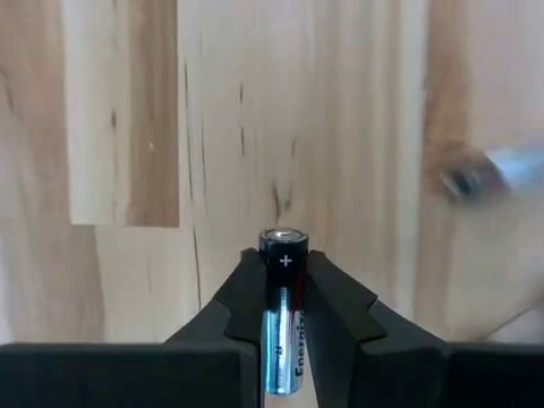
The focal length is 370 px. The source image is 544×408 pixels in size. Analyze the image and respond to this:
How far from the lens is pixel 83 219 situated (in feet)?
0.471

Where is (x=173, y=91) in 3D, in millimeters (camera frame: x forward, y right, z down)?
(137, -37, -42)

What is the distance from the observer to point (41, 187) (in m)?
0.143

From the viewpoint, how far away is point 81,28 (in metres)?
0.135

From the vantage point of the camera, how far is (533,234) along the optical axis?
0.452 ft

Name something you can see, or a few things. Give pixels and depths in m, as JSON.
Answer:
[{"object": "dark battery", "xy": [281, 323], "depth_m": 0.096}]

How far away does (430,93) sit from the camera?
134 millimetres

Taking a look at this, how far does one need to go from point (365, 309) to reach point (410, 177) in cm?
8.0

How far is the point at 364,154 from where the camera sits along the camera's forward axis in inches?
5.39

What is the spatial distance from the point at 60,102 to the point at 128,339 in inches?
3.90

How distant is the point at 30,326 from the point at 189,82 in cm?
12.3

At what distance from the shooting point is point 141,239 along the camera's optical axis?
0.471 feet

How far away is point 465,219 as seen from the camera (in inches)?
5.44

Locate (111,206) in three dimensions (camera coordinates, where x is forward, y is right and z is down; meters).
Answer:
(0.143, -0.064, 0.001)

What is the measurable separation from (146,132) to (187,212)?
3.5cm
